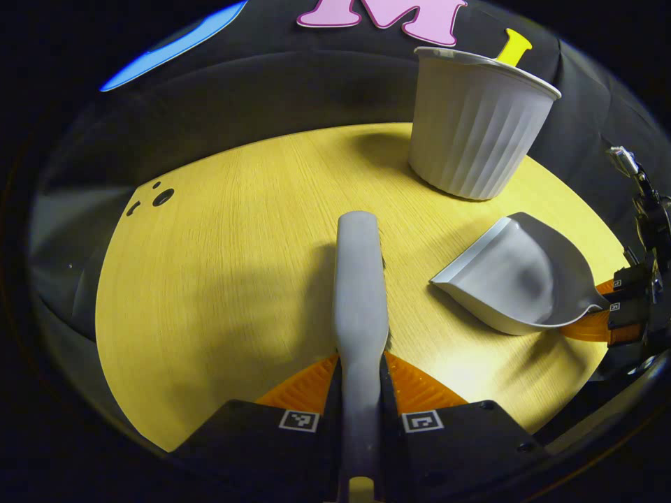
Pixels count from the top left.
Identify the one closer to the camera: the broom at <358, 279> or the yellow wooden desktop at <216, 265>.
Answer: the broom
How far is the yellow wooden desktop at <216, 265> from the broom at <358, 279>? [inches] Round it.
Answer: 7 in
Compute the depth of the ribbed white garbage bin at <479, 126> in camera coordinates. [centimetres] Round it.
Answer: 18 cm
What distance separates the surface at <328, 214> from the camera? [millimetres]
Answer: 275 mm
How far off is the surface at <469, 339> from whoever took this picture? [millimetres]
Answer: 170 mm
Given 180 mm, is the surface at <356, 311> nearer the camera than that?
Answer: yes
